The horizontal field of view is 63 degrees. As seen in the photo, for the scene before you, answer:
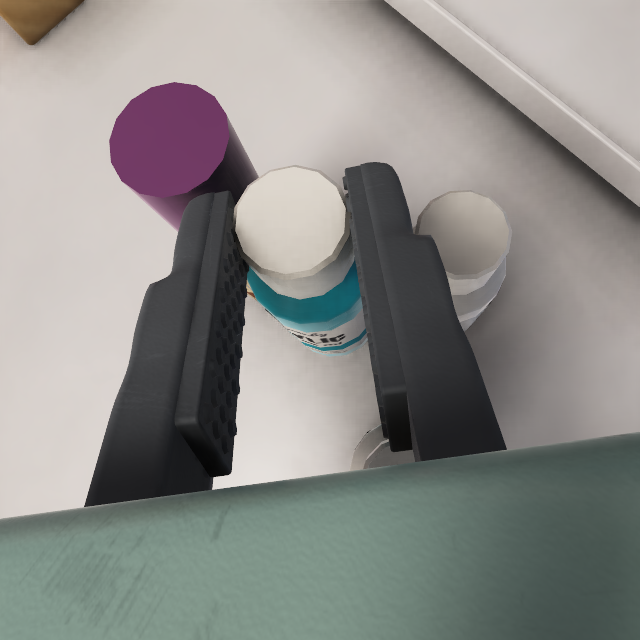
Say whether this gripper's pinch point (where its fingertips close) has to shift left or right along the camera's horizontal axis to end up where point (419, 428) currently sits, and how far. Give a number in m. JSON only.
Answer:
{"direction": "right", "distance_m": 0.019}

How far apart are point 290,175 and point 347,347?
82mm

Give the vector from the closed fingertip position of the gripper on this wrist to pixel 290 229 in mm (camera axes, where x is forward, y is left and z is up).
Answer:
(-24, -1, -19)

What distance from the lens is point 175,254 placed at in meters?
0.10

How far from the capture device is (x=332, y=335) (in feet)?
0.48

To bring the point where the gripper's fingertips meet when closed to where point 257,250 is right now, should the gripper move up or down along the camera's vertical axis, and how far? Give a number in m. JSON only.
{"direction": "down", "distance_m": 0.023}

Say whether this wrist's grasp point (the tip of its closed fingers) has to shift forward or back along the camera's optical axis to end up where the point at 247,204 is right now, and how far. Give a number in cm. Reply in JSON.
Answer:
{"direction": "back", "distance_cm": 2.2}

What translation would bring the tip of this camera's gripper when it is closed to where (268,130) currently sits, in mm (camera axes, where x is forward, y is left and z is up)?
(127, 19, 56)

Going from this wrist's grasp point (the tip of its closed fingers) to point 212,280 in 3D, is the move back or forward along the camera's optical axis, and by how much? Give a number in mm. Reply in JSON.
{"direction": "back", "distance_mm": 38}

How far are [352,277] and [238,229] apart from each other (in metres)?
0.03

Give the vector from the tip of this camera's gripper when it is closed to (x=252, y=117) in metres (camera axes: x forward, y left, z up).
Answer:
(0.130, 0.027, 0.064)

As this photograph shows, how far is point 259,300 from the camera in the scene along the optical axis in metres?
0.13

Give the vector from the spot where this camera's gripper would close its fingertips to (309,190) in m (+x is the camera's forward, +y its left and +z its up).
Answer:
(-0.023, -0.004, -0.011)

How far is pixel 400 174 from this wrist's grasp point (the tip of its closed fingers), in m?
0.13

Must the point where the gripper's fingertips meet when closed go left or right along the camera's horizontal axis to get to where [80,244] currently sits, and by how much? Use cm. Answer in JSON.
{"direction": "left", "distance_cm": 11.2}

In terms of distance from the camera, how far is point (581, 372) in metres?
0.22

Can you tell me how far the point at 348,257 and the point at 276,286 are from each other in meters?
0.02

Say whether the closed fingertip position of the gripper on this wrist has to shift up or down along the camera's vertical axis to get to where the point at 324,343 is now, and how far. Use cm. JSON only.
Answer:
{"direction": "down", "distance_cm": 4.5}

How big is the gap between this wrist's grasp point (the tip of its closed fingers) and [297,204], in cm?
2.7

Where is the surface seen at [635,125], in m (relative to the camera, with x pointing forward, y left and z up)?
(0.199, -0.121, 0.075)
